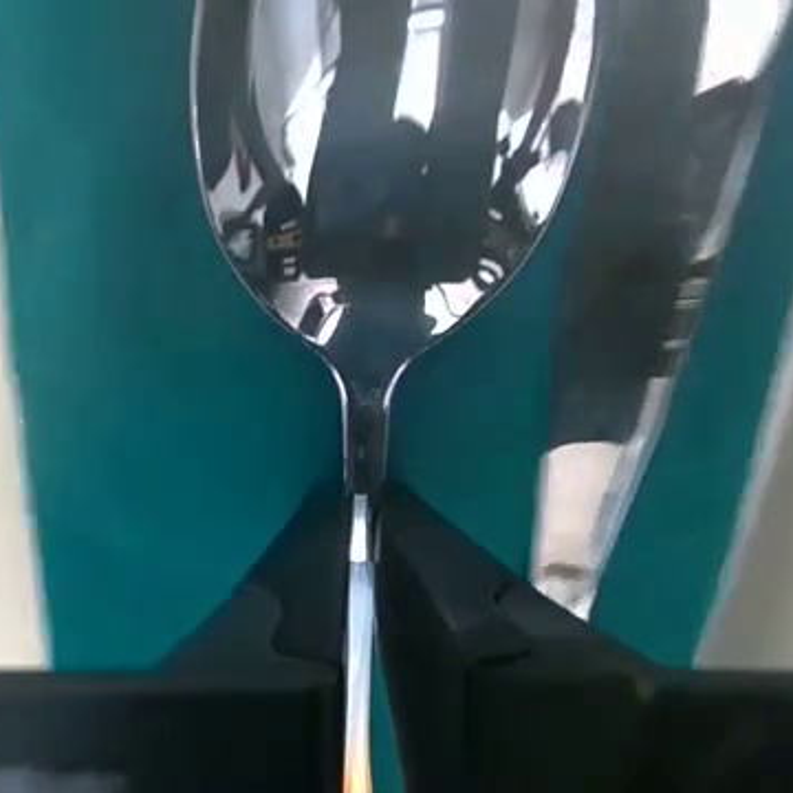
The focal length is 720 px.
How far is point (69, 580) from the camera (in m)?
0.131
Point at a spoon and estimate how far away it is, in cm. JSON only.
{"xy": [393, 109], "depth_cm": 8.7}
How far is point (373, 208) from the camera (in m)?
0.092
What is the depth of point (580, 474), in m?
0.112
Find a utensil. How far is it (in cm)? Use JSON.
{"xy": [694, 45], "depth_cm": 8.7}
